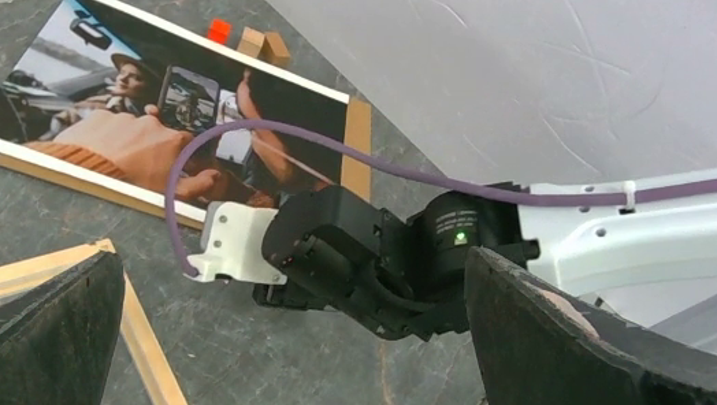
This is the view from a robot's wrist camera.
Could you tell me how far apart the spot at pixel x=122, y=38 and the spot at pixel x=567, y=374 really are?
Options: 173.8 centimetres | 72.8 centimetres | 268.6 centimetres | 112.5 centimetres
72.8 centimetres
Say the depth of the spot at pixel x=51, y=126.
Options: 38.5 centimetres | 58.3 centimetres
58.3 centimetres
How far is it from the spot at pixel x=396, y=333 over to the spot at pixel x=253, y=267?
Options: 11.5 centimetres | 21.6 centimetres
11.5 centimetres
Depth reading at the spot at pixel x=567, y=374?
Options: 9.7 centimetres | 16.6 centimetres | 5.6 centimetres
9.7 centimetres
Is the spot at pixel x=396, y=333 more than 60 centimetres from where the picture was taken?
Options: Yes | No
No
